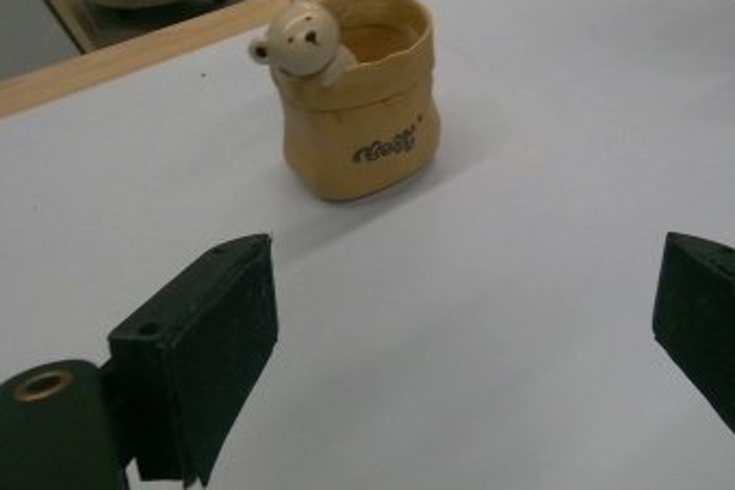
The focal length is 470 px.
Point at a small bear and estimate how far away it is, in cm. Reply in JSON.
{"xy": [300, 46], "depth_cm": 17.6}
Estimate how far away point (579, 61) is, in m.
0.318
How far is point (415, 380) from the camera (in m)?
0.191
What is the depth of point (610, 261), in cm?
22.0
